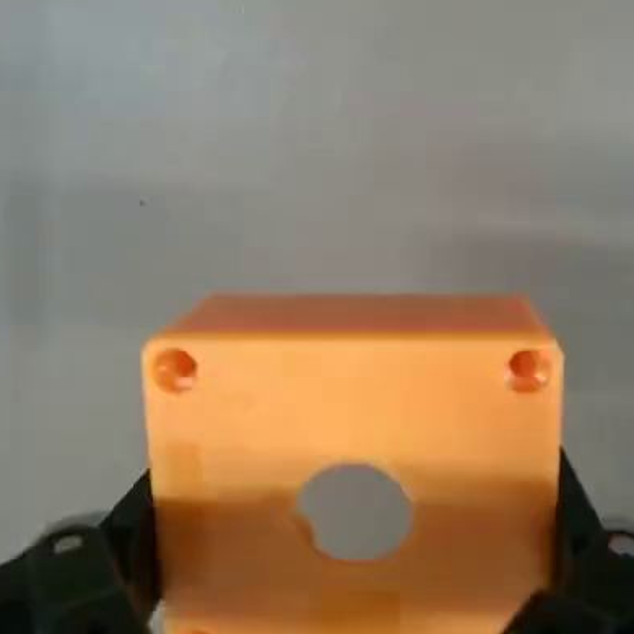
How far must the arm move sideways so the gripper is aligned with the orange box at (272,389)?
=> left: 0.015 meters
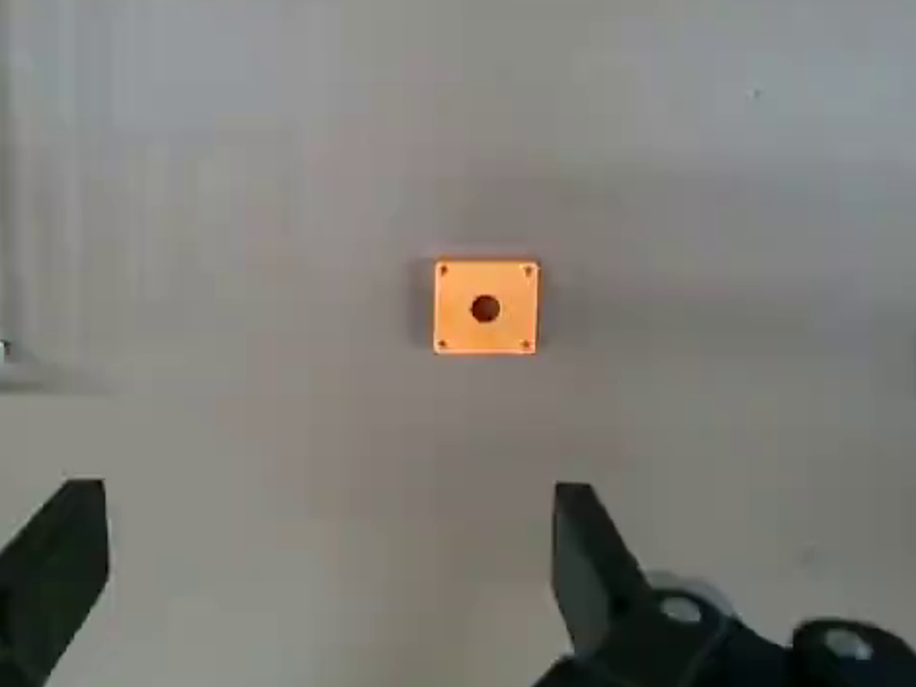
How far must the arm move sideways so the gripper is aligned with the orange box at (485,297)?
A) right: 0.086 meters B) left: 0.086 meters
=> A) right: 0.086 meters
